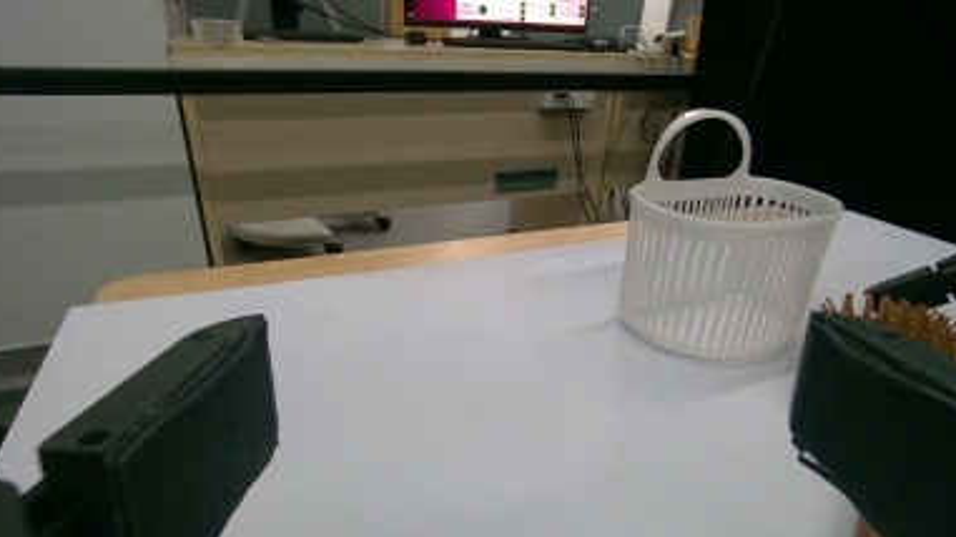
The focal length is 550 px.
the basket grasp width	12 centimetres
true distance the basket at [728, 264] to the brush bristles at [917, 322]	14 centimetres
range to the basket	31 centimetres
